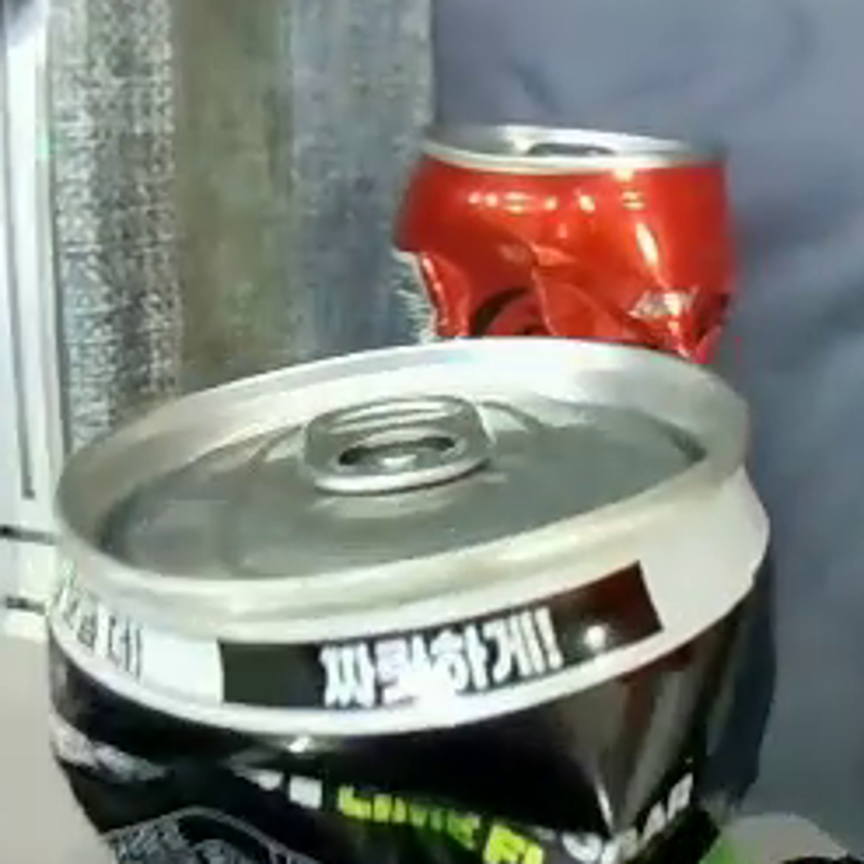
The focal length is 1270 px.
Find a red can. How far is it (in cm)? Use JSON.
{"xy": [533, 232], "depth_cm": 18.4}
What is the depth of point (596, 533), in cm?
9.3
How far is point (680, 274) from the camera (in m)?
0.185
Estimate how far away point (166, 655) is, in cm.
9.3
